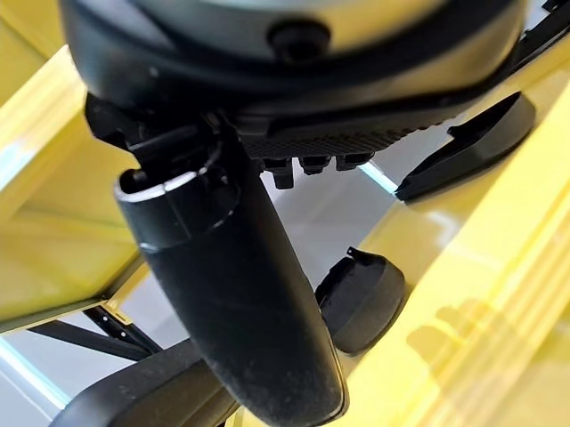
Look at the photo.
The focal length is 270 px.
The distance from the camera to the surface at (313, 153) is 75 mm.
The image puts the surface at (23, 48) at a depth of 445 mm.
From the lens, the surface at (34, 253) is about 316 mm away.
The real-world distance between the surface at (23, 48) and the surface at (110, 302) is approximately 499 mm.
